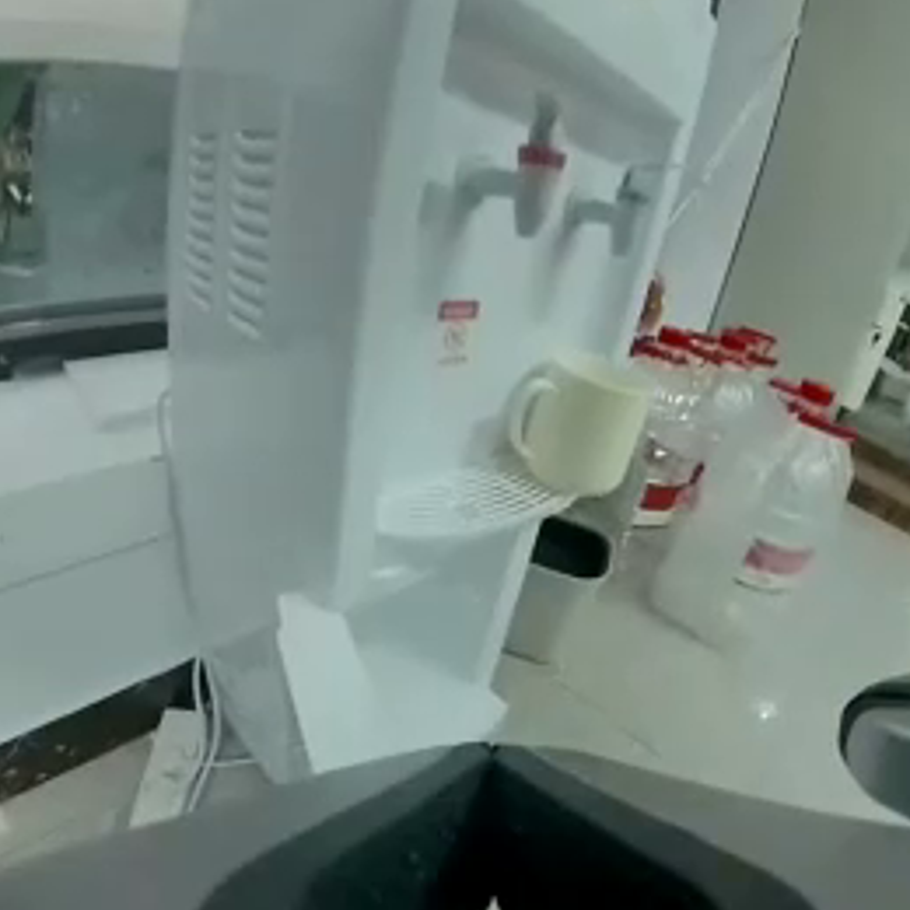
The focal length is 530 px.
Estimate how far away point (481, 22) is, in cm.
20.1
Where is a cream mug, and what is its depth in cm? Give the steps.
Location: (579, 425)
Edge pixels: (513, 400), (635, 452)
Size in pixels = sqrt((635 - 513)**2 + (452 - 400)**2) = 133 px
Actual size ~ 10.0 cm
Depth = focal length * actual size / size in pixels = 530 * 10.0 / 133 = 39.8 cm
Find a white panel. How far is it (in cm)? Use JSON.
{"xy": [337, 680], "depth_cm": 29.8}
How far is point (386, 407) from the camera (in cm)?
27.0
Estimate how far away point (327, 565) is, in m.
0.309
